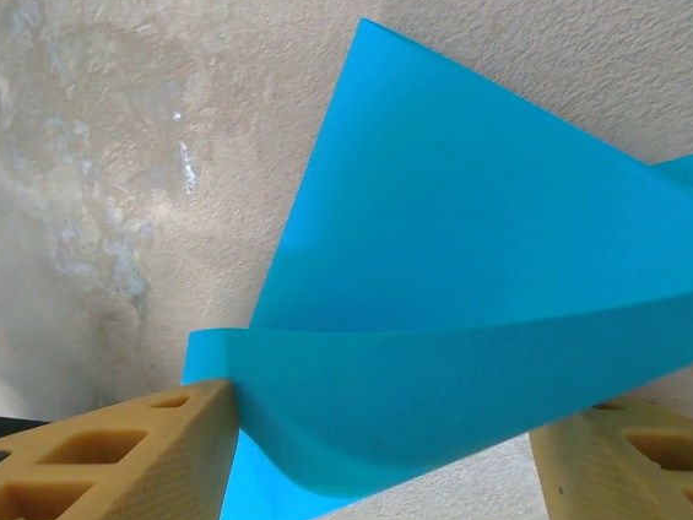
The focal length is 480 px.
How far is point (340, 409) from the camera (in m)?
0.089
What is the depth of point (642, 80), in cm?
7.2
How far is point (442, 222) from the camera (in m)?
0.086
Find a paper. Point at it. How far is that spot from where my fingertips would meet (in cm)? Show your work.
Where the fingertips would meet: at (387, 400), depth: about 9.4 cm
Paper: at (482, 272), depth: about 8.4 cm
Ahead = object depth - fingertip depth = 8.4 - 9.4 = -1.0 cm
Right of the fingertips: about 1.7 cm
Down from the fingertips: about -2.6 cm
Distance = sqrt(ahead^2 + right^2 + down^2) = sqrt((-1.0)^2 + 1.7^2 + (-2.6)^2) = 3.3 cm
